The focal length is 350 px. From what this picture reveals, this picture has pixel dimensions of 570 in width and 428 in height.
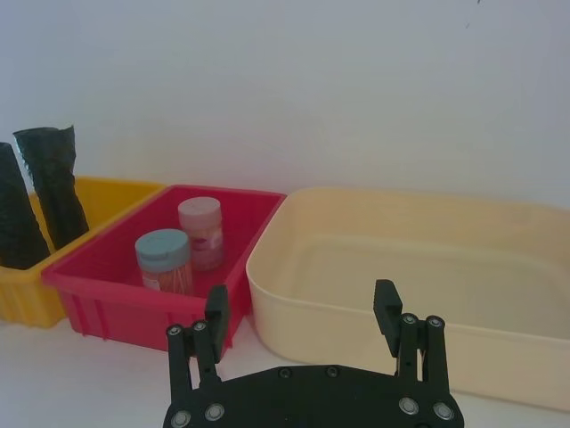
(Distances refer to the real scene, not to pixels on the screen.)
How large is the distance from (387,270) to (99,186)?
0.441 metres

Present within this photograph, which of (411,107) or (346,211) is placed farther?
(346,211)

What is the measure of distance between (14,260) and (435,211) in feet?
1.679

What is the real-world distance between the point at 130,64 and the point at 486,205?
21.39 inches

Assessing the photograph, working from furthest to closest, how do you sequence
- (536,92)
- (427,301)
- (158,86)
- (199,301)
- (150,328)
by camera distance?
1. (158,86)
2. (536,92)
3. (427,301)
4. (150,328)
5. (199,301)

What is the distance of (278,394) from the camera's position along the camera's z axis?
0.345 ft

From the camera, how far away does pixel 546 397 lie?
10.29 inches

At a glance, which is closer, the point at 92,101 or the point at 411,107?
the point at 411,107

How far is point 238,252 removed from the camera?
471 millimetres

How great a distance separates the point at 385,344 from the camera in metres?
0.265

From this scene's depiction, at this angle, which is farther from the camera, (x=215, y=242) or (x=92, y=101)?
(x=92, y=101)

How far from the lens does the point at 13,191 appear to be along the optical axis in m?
0.363

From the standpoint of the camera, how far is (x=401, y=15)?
41.9 centimetres

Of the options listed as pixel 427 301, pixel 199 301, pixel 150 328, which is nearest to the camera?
pixel 199 301

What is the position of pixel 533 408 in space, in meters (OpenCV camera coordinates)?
(0.192, 0.151, 0.269)

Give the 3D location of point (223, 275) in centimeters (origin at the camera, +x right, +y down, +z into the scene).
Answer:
(-7.6, 7.6, 42.8)

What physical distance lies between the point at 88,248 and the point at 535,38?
21.44 inches

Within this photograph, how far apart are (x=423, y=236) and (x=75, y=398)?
1.431ft

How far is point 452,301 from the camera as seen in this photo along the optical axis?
0.388 metres

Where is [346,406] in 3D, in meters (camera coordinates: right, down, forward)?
(0.018, 0.056, 0.101)

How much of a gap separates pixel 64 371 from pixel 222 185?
0.336 meters

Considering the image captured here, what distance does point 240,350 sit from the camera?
1.064ft

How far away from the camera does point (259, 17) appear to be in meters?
0.456
